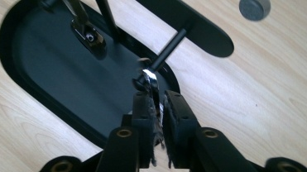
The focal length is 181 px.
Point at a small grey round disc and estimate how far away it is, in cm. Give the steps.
Pixel: (253, 9)
Edge pixels: (239, 10), (270, 10)
Size in pixels = 270 - 239 = 31 px
Actual size ≈ 4.9 cm
Distance from the camera = focal length × actual size / size in pixels = 181 × 4.9 / 31 = 28.6 cm
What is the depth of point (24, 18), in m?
0.292
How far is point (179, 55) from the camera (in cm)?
28.5
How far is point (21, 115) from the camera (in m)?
0.286
